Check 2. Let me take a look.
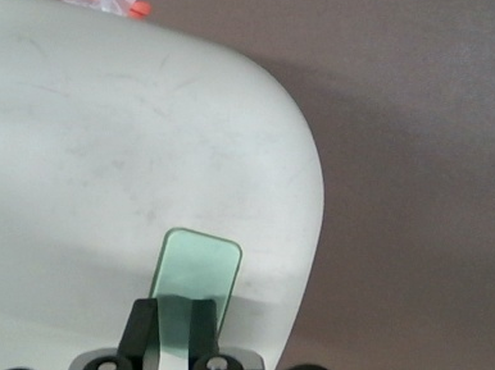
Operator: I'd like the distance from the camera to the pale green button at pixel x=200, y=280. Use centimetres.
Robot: 16.3cm
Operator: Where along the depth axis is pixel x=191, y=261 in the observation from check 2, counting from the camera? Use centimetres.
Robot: 16.2cm
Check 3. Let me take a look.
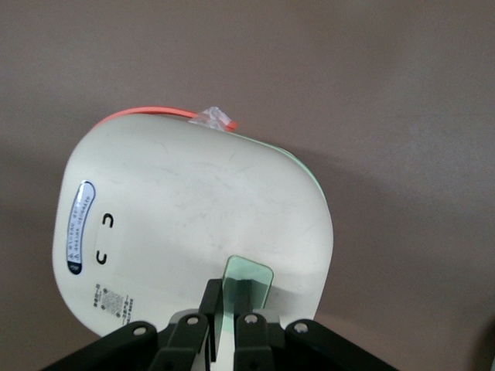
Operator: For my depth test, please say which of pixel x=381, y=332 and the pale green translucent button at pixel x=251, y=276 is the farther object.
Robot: pixel x=381, y=332
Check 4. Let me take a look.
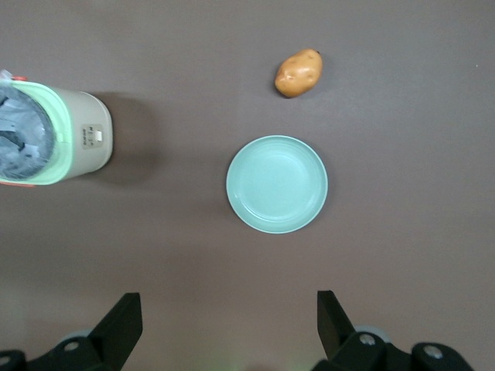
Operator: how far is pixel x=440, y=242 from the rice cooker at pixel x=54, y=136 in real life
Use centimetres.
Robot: 72.8cm
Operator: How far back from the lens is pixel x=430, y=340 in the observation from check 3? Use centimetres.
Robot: 35.0cm
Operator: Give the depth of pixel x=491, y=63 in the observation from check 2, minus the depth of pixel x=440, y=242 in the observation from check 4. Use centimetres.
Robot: -28.0cm
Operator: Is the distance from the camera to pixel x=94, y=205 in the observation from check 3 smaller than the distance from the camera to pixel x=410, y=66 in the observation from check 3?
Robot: yes
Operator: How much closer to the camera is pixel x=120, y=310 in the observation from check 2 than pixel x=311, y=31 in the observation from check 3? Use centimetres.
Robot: 15.9cm
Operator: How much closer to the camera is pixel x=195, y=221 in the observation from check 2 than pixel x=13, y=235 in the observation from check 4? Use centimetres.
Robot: 53.1cm
